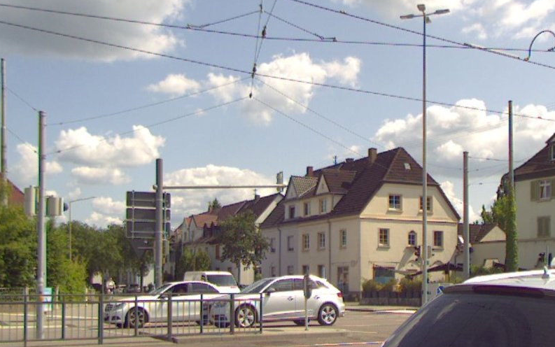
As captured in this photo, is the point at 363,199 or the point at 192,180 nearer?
the point at 192,180

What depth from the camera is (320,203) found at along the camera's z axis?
65480mm

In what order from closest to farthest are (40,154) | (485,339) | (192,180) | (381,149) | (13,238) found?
1. (485,339)
2. (40,154)
3. (192,180)
4. (13,238)
5. (381,149)

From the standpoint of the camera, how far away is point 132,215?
28254 mm

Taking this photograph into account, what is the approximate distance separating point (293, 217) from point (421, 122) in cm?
3609

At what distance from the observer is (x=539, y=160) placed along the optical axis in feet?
187

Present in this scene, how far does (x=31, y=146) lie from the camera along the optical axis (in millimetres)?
25403

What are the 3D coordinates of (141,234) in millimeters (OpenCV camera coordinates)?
(-5575, 2408, 28165)

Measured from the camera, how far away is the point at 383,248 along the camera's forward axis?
196 feet

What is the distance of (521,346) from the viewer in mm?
2520

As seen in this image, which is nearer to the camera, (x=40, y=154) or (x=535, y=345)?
(x=535, y=345)

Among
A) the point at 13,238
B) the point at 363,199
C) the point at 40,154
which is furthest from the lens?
the point at 363,199

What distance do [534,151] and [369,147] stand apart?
14917 mm

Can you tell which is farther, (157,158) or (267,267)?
(267,267)

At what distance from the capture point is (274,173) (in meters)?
31.8

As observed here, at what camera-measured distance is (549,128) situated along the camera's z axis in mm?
56819

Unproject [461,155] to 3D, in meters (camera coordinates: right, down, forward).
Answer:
(11.65, -1.05, 43.84)

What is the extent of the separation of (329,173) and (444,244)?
12436 millimetres

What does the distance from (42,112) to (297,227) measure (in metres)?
43.5

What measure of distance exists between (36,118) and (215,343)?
55.8 feet

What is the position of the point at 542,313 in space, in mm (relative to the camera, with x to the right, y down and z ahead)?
(1028, 520, 2614)

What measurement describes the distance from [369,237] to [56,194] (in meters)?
46.2

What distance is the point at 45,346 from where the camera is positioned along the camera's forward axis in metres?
12.3
